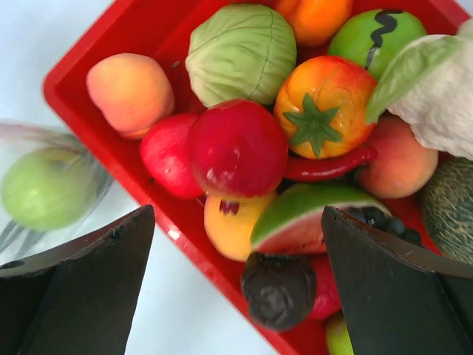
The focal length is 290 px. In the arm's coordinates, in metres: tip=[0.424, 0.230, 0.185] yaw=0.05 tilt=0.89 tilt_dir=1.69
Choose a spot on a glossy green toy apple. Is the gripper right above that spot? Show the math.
Glossy green toy apple: pixel (373, 36)
Where the gripper would land: (244, 203)
Error right in the picture ≈ 0.098 m
Error up in the picture ≈ 0.125 m
Picture right, in the arm's axes = (cos(yaw), sin(yaw)) = (cos(0.05), sin(0.05)) = (0.999, 0.050)
Picture up, in the arm's axes = (-sin(yaw), cos(yaw)) = (-0.050, 0.999)
Move = error right × picture right + error up × picture up = 0.098 × (0.999, 0.050) + 0.125 × (-0.050, 0.999) = (0.092, 0.130) m
Target = tip + move = (0.424, 0.230) + (0.092, 0.130) = (0.516, 0.360) m
Length of the move = √(0.092² + 0.130²) = 0.159 m
Lined up (within 0.02 m)? 0.159 ≥ 0.02, so no
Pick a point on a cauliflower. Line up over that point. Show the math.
Cauliflower: pixel (424, 86)
Where the gripper would land: (244, 203)
Error right in the picture ≈ 0.109 m
Error up in the picture ≈ 0.071 m
Picture right, in the arm's axes = (cos(yaw), sin(yaw)) = (cos(0.05), sin(0.05)) = (0.999, 0.050)
Picture up, in the arm's axes = (-sin(yaw), cos(yaw)) = (-0.050, 0.999)
Move = error right × picture right + error up × picture up = 0.109 × (0.999, 0.050) + 0.071 × (-0.050, 0.999) = (0.105, 0.076) m
Target = tip + move = (0.424, 0.230) + (0.105, 0.076) = (0.529, 0.306) m
Length of the move = √(0.105² + 0.076²) = 0.130 m
Lined up already (within 0.02 m)? 0.130 ≥ 0.02, so no
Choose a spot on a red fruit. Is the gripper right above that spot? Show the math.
Red fruit: pixel (163, 151)
Where the gripper would land: (244, 203)
Error right in the picture ≈ -0.070 m
Error up in the picture ≈ 0.041 m
Picture right, in the arm's axes = (cos(yaw), sin(yaw)) = (cos(0.05), sin(0.05)) = (0.999, 0.050)
Picture up, in the arm's axes = (-sin(yaw), cos(yaw)) = (-0.050, 0.999)
Move = error right × picture right + error up × picture up = -0.070 × (0.999, 0.050) + 0.041 × (-0.050, 0.999) = (-0.072, 0.037) m
Target = tip + move = (0.424, 0.230) + (-0.072, 0.037) = (0.352, 0.267) m
Length of the move = √((-0.072)² + 0.037²) = 0.081 m
Lined up (within 0.02 m)? 0.081 ≥ 0.02, so no
